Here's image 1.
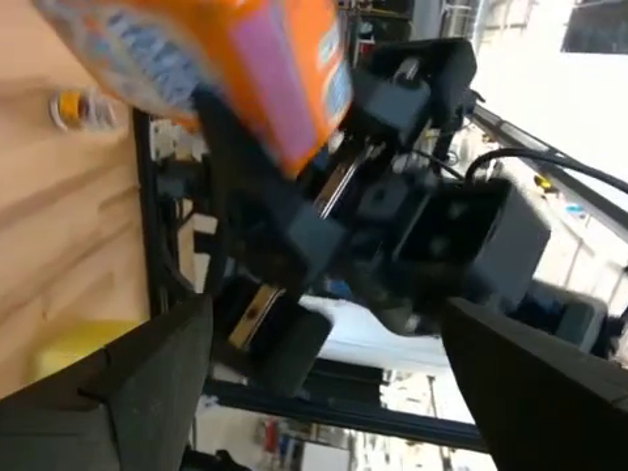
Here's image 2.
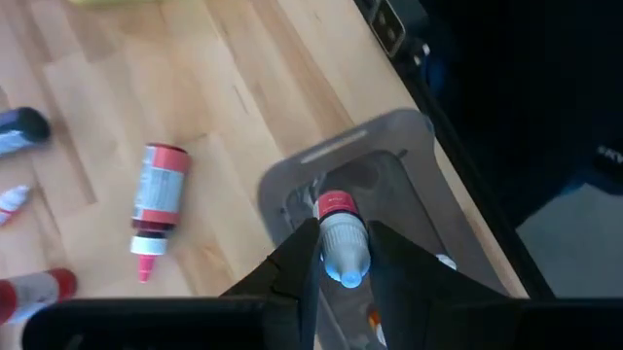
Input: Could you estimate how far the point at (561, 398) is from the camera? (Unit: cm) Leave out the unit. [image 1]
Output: 6.9
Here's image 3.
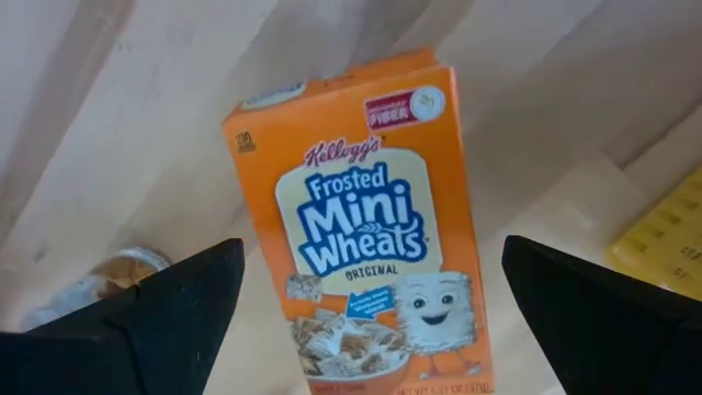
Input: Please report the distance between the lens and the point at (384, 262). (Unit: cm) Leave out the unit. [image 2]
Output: 8.3
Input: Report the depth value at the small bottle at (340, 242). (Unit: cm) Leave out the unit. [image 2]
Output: 9.4
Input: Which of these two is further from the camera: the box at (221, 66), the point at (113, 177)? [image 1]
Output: point at (113, 177)
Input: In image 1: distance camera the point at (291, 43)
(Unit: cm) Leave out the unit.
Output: 12.2
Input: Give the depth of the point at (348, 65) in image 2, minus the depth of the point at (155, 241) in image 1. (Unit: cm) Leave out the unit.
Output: -28.3
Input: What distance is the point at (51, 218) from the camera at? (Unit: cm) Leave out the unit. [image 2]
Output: 29.7
